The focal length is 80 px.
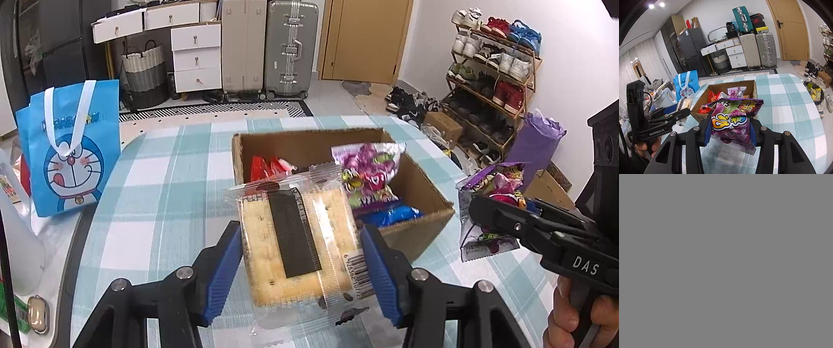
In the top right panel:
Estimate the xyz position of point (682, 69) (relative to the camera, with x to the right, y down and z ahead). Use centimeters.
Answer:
(-170.8, -83.3, 252.5)

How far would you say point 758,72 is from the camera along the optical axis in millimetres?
1615

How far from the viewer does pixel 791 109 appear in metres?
0.253

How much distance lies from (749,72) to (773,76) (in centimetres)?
134.0

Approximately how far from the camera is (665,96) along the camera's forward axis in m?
0.543

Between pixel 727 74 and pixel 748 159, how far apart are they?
1971 millimetres

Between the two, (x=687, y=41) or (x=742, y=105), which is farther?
(x=687, y=41)

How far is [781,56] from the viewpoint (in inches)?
69.42

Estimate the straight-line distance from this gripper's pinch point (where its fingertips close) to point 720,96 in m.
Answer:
0.203

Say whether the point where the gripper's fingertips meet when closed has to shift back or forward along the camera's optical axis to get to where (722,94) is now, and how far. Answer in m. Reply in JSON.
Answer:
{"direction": "forward", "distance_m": 0.205}

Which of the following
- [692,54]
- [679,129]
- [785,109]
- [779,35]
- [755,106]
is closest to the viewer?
[755,106]

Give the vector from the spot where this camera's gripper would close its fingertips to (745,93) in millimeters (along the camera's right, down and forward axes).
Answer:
(63, -33, 197)

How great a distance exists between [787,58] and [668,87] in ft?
10.263

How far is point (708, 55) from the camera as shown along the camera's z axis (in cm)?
205.4

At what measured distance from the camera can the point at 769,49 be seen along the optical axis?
136.4 centimetres

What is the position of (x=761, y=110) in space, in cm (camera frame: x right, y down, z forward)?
(12.6, 7.3, 30.5)

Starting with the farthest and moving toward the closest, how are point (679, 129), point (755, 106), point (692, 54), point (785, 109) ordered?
point (692, 54) > point (679, 129) > point (785, 109) > point (755, 106)

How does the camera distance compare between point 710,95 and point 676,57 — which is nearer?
point 710,95

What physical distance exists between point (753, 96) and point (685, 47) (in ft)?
7.988

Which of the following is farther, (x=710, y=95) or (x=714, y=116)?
(x=710, y=95)

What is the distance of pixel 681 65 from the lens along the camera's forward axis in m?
2.444

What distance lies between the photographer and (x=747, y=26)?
1.258 metres

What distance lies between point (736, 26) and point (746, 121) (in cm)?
194.7

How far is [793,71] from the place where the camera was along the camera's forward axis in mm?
1275

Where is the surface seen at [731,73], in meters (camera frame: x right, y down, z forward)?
(0.038, -0.457, 1.981)

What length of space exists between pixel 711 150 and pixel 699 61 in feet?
7.176

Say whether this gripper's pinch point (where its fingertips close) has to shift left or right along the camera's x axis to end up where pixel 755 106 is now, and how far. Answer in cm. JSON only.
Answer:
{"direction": "right", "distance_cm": 3.3}
